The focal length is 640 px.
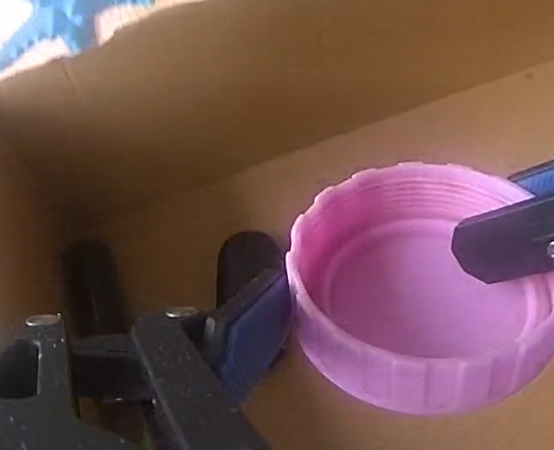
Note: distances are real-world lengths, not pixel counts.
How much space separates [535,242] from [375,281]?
0.045 m

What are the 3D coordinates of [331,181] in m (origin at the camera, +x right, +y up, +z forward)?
(0.027, 0.021, 0.310)

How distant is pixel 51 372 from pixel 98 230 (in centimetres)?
23.3

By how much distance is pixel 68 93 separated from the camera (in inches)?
9.30

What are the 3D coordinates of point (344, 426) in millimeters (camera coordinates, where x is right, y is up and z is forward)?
(25, -85, 258)

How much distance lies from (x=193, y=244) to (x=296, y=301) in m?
0.171

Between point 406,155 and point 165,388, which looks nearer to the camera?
point 165,388

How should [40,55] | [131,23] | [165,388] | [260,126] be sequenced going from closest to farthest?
[165,388] → [131,23] → [260,126] → [40,55]

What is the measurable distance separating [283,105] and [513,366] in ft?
0.634

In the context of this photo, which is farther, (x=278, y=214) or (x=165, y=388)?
(x=278, y=214)

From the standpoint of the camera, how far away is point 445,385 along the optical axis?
0.390 feet

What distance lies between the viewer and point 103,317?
0.268m

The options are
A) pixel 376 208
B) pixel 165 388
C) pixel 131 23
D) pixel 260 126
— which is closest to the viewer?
pixel 165 388

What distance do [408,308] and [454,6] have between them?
175mm

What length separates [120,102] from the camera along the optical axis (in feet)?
0.821

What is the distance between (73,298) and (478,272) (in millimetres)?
191

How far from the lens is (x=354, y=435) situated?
0.255 metres

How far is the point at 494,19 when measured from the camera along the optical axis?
0.926 ft

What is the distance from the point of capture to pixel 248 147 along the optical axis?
0.990 ft

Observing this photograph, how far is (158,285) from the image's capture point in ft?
0.971

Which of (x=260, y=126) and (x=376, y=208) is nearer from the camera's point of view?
(x=376, y=208)

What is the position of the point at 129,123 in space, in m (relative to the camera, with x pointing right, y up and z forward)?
(-0.063, 0.041, 0.260)

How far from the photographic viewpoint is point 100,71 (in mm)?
234
